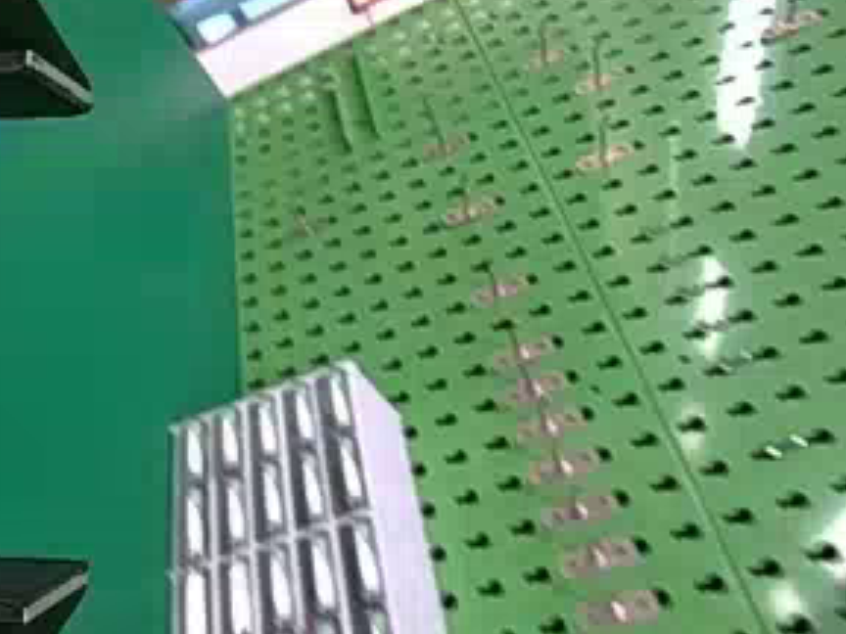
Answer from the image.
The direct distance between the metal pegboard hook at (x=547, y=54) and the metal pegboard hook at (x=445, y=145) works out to 22.9 cm.
